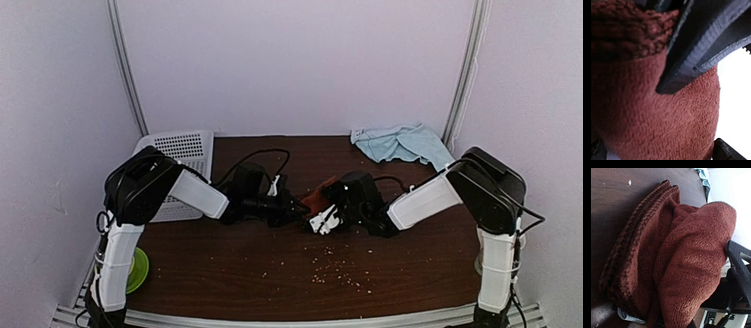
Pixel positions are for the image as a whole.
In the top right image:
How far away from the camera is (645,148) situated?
60 mm

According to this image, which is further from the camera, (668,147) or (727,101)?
(727,101)

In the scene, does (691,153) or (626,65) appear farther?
(691,153)

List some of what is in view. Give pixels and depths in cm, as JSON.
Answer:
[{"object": "roll", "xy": [650, 114], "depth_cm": 5.5}]

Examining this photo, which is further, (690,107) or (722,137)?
(722,137)

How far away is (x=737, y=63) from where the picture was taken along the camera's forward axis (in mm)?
434

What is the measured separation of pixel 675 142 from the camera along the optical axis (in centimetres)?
6.6

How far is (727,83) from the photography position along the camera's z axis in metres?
0.43

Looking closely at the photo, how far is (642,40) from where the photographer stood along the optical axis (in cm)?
4.1

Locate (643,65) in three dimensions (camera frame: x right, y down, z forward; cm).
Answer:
(-0.8, -0.4, 4.3)

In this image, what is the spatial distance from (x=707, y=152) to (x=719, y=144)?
11mm

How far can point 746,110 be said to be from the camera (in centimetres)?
40.9

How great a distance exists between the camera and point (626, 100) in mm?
49

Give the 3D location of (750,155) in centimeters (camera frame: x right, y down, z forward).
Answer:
(26.1, 24.7, 38.4)

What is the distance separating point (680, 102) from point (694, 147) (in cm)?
2.9

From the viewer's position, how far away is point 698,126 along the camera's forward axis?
7.2 cm

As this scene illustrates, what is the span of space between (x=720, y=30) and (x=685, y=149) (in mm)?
59
